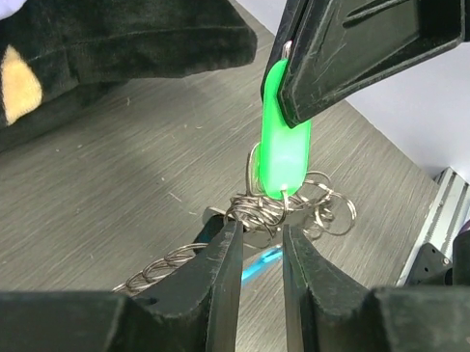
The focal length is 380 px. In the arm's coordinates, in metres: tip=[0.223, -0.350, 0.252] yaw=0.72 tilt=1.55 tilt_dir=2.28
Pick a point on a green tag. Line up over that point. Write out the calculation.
Green tag: at (284, 145)
Spot straight below the gripper: (260, 230)
Offset right in the picture ~ -0.007 m (measured parallel to the ground, though from here the point appears right of the landing spot)
Offset up in the picture ~ 0.012 m
Picture right, in the arm's axes = (cos(yaw), sin(yaw)) = (cos(0.72), sin(0.72)) = (0.752, 0.659)
Picture up, in the arm's axes = (-sin(yaw), cos(yaw)) = (-0.659, 0.752)
Move = offset right * picture right + offset up * picture up = -0.007 * (0.752, 0.659) + 0.012 * (-0.659, 0.752) = (-0.013, 0.004) m
New position = tip + move = (0.223, -0.350) + (-0.013, 0.004) = (0.210, -0.346) m
Distance to move = sqrt((-0.013)**2 + 0.004**2) = 0.014 m
Lined up already (within 0.02 m)? 0.014 < 0.02, so yes
